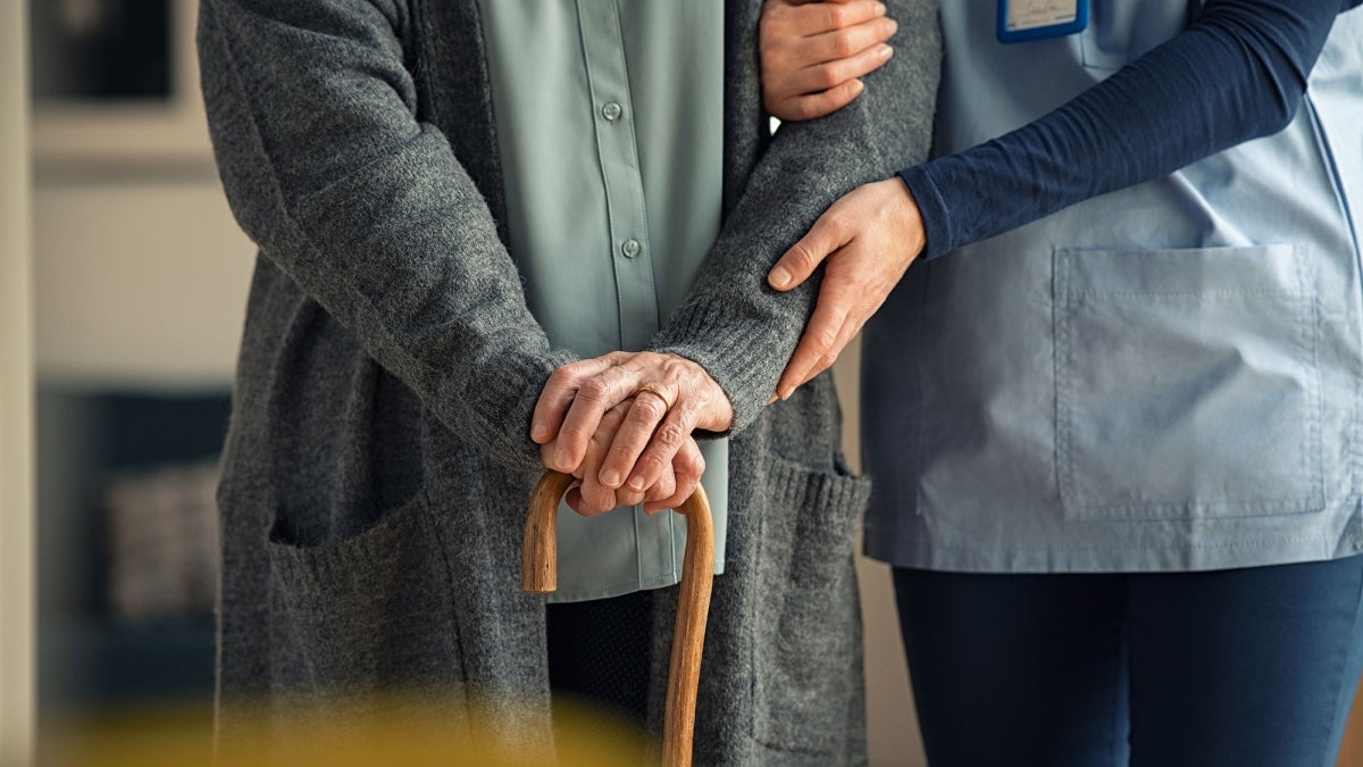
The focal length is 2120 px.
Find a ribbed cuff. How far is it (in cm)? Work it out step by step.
Position in the image: (727, 359)
Endpoints: (688, 313), (764, 406)
Apparent size = sqrt((764 - 688)^2 + (406 - 313)^2) = 120 px
Real size ≈ 7.6 cm
Distance from the camera = focal length * real size / apparent size = 2120 * 7.6 / 120 = 134.3 cm
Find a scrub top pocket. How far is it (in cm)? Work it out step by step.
Position in the image: (1187, 382)
Endpoints: (1144, 251), (1226, 516)
Apparent size = sqrt((1226 - 1144)^2 + (516 - 251)^2) = 277 px
Real size ≈ 18.9 cm
Distance from the camera = focal length * real size / apparent size = 2120 * 18.9 / 277 = 144.6 cm
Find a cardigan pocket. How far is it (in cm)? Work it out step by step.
Position in the image: (807, 611)
Endpoints: (810, 469), (810, 761)
Apparent size = 761 - 469 = 292 px
Real size ≈ 20.7 cm
Distance from the camera = focal length * real size / apparent size = 2120 * 20.7 / 292 = 150.3 cm
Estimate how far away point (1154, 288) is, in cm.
145.1
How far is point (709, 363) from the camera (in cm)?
131.7
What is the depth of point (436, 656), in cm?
141.9
